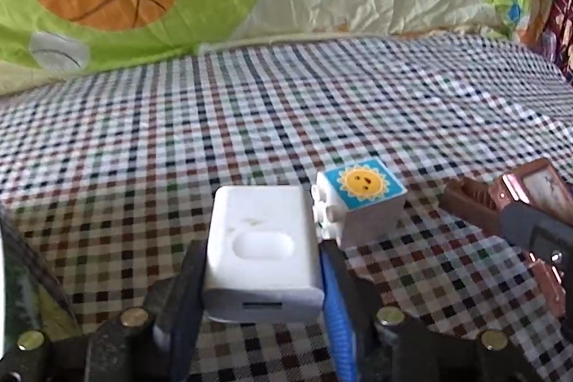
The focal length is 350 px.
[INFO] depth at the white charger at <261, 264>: 0.105 meters
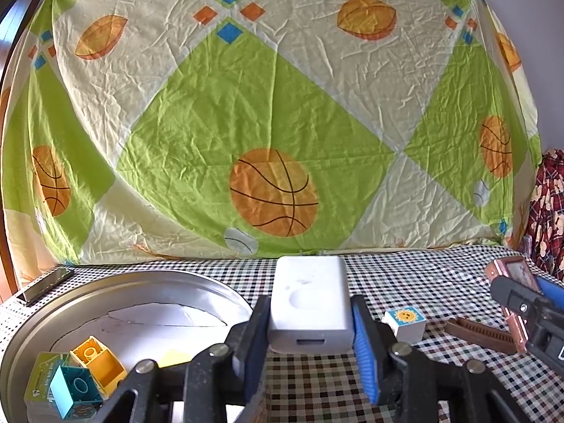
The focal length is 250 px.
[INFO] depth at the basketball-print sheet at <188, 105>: 0.350 meters
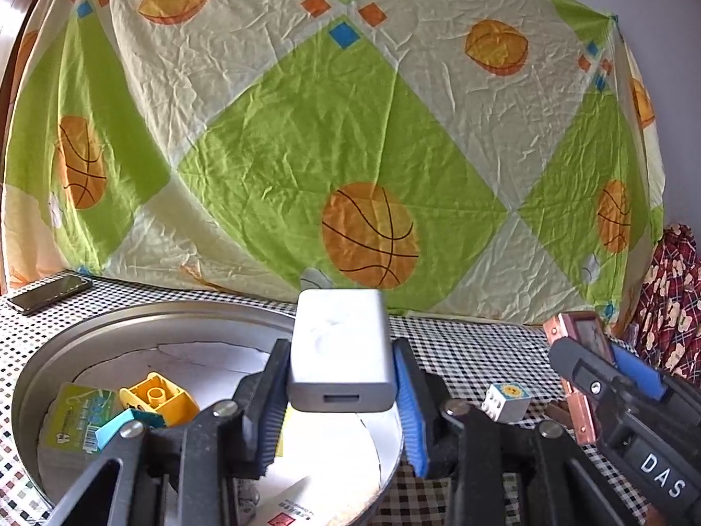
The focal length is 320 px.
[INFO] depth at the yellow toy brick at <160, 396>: 0.187 meters
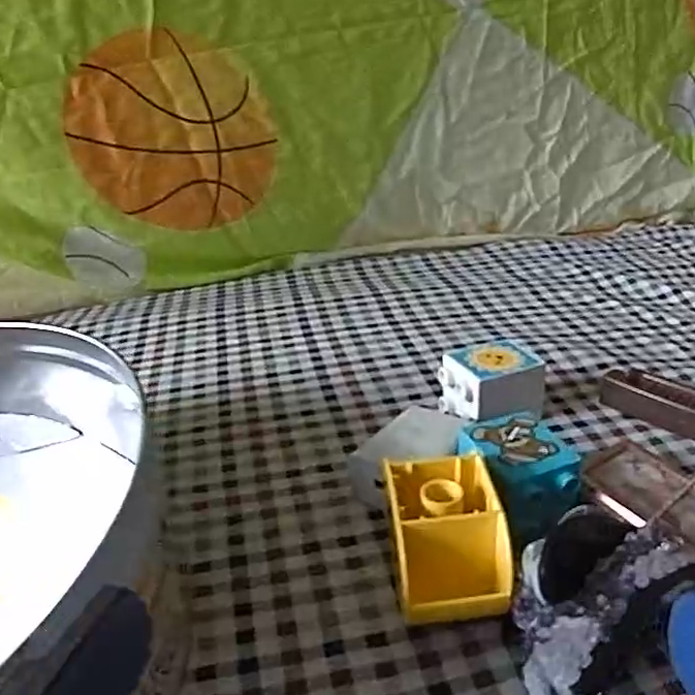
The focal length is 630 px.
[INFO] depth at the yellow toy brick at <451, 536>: 0.180 meters
